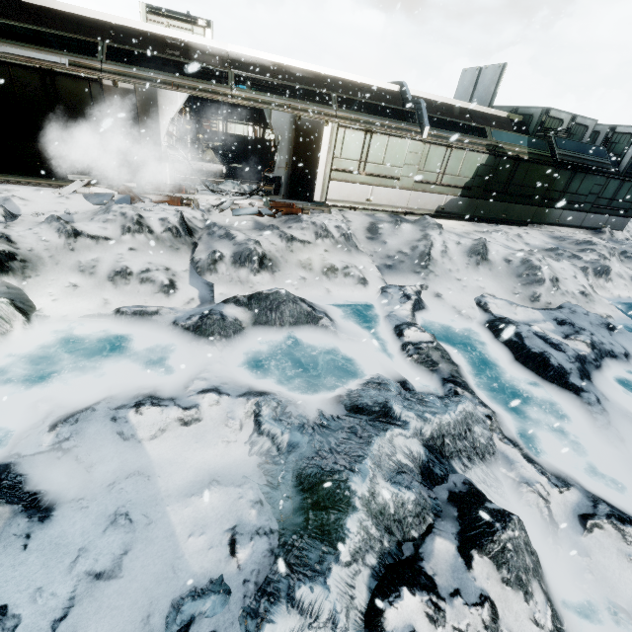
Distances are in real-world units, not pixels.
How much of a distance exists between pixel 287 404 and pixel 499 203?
14822mm

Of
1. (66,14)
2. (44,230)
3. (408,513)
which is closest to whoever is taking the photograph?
(408,513)

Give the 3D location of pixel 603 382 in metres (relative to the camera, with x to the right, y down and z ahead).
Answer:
(6.19, 1.43, 6.80)

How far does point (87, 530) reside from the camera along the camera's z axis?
3041 millimetres

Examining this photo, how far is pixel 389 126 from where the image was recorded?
11.9 m

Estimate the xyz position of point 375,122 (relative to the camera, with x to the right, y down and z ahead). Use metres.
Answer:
(2.23, -7.19, 11.77)

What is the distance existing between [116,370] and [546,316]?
34.2 ft

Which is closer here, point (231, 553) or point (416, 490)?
point (231, 553)

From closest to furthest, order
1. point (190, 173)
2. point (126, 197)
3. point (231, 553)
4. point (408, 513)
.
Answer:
point (231, 553) → point (408, 513) → point (126, 197) → point (190, 173)

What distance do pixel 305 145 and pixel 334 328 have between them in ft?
25.3

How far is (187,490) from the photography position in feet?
11.6

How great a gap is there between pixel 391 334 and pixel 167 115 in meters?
8.97

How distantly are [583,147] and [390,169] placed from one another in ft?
31.9

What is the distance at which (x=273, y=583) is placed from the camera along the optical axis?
2791mm

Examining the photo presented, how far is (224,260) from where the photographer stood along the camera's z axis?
7695mm

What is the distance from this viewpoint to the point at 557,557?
373 centimetres

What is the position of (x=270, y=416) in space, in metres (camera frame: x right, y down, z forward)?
(-0.65, 1.42, 4.47)

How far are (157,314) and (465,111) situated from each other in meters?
16.2

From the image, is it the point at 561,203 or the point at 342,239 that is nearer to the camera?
the point at 342,239

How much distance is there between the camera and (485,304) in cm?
893

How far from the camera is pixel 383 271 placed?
31.8 ft

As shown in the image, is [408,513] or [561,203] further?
[561,203]

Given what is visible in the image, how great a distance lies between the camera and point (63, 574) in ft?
8.94
